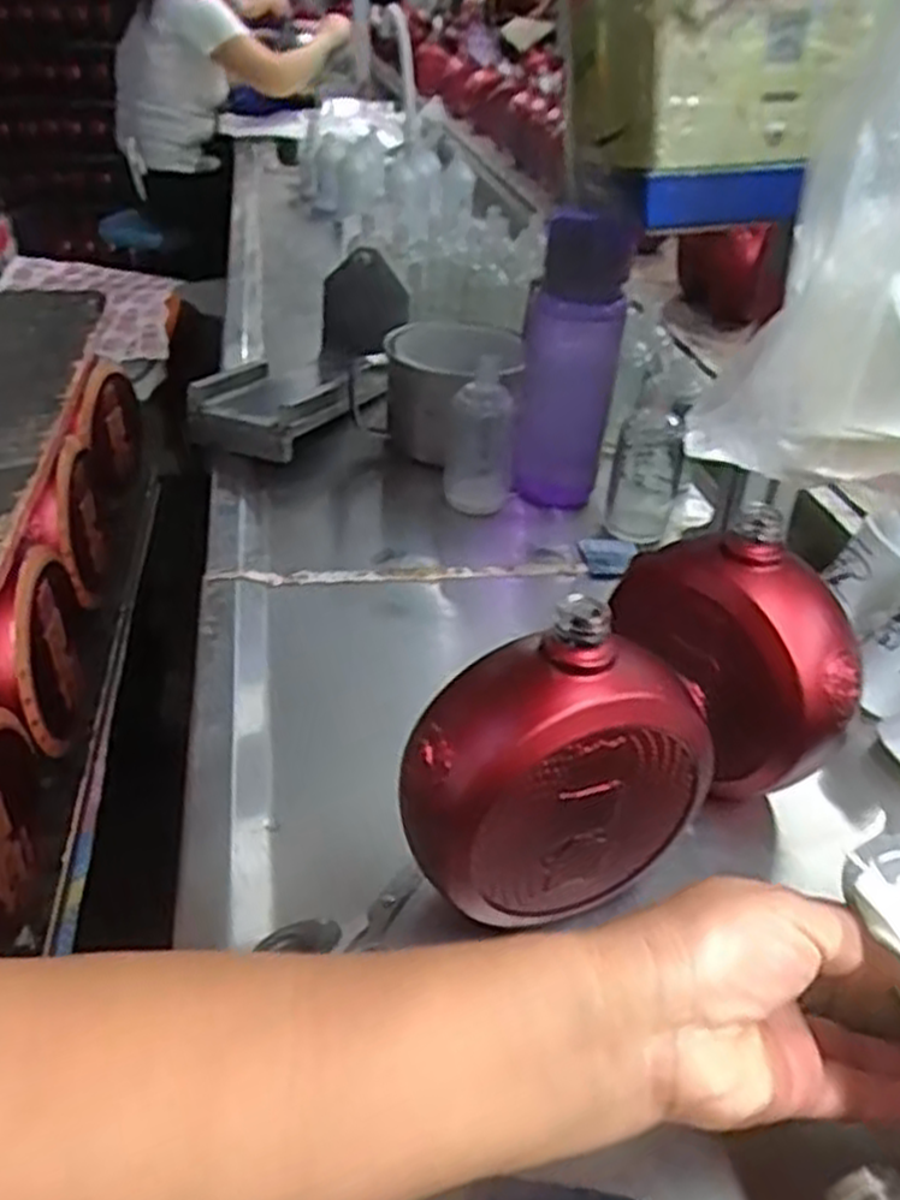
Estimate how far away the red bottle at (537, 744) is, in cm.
40.5
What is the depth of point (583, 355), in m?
0.69
